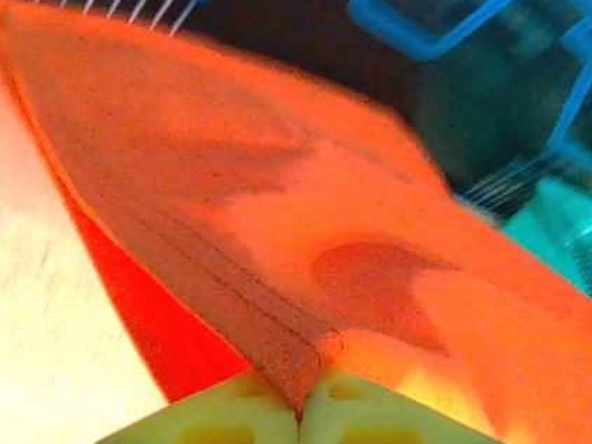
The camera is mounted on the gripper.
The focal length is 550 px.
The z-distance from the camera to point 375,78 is 58.0 centimetres.
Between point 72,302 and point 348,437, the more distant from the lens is point 72,302.
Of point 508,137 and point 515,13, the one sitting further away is point 508,137.
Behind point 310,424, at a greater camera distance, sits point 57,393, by 26.2 centimetres.
